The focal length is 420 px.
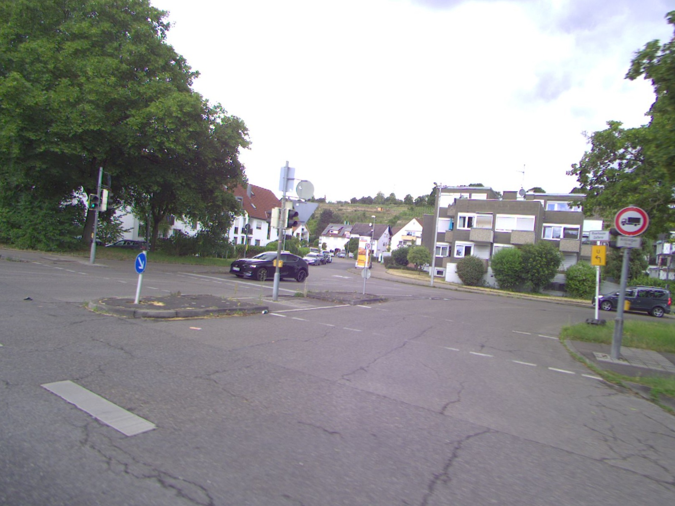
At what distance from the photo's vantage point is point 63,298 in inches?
357

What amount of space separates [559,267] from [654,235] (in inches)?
594

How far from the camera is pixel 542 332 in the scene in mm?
11471

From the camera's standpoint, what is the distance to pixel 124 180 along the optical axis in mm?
20253

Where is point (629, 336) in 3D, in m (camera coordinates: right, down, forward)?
(7.75, 2.13, 10.53)

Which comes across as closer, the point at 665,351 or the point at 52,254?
the point at 665,351

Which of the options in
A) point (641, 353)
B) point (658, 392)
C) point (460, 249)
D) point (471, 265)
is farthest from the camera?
point (460, 249)

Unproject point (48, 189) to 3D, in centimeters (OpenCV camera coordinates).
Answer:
(-1485, -315, 2259)

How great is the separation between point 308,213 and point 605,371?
348 inches

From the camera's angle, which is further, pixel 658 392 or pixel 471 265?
pixel 471 265

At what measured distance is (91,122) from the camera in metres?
17.0

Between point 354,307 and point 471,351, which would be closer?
point 471,351

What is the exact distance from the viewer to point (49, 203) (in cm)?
1935

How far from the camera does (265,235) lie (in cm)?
6767

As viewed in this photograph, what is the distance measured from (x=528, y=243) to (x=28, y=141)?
3309cm

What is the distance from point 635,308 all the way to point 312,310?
23955 millimetres

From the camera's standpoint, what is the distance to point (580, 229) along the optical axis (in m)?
40.4

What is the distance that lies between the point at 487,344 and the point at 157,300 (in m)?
7.29

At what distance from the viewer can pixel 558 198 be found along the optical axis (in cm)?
4370

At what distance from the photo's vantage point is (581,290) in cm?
3218

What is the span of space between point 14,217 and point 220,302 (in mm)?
14155

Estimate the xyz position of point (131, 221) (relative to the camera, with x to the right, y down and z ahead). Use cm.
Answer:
(-2326, -341, 4897)

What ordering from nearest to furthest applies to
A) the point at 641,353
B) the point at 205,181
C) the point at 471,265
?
1. the point at 641,353
2. the point at 205,181
3. the point at 471,265
